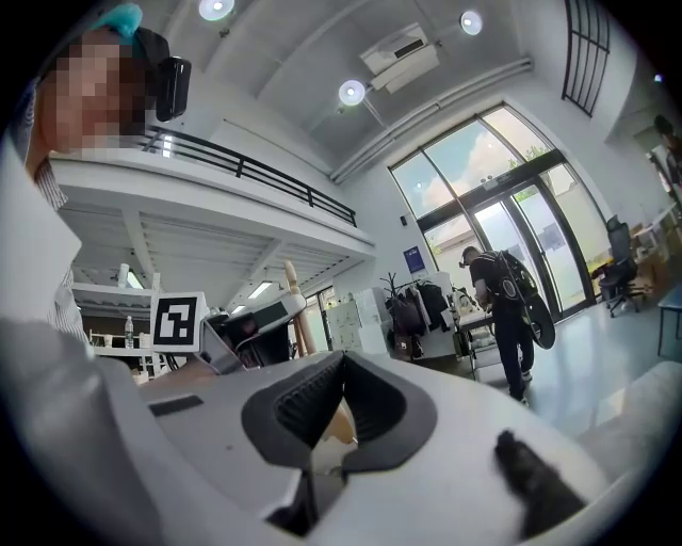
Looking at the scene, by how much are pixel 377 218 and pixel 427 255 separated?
4.674 feet

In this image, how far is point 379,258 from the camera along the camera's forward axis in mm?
3369

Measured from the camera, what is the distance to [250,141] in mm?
2343

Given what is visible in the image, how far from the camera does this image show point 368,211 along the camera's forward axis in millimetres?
3696

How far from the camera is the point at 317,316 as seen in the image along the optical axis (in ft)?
16.01

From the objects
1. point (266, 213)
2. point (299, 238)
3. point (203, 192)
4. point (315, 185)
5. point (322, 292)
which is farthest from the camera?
point (322, 292)

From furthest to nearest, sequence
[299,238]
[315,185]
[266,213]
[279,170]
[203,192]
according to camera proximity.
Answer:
[315,185], [279,170], [299,238], [266,213], [203,192]

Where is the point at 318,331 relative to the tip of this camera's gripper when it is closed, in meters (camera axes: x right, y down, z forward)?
(-0.842, 1.819, 4.679)

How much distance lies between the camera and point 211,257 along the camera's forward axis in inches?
89.60

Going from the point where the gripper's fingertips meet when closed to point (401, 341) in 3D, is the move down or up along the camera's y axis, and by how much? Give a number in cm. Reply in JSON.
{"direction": "down", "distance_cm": 96.9}

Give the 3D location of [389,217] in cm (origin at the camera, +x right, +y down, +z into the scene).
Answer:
(95.7, -117.4, 332.6)

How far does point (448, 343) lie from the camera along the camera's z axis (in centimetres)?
230.5

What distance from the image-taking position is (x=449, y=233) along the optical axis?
108.27 inches

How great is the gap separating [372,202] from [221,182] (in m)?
3.14

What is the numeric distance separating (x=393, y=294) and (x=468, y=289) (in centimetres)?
143.0

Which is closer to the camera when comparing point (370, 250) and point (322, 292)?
point (370, 250)

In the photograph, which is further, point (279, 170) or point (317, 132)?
point (317, 132)

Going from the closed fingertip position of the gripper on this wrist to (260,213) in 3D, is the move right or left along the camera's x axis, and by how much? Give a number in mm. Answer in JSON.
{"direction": "left", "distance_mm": 964}

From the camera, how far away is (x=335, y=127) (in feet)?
11.20

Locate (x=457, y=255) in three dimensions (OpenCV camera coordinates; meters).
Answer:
(2.085, -0.290, 2.627)

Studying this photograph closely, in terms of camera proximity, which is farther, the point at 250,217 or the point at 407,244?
the point at 407,244

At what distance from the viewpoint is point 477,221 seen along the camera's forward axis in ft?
7.89

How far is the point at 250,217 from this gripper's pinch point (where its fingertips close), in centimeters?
187.9

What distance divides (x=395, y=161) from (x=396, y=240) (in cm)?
220.8

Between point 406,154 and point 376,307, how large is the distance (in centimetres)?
374.1

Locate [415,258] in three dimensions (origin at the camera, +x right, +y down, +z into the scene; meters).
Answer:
(1.315, -0.235, 2.888)

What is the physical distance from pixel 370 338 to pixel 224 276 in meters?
3.28
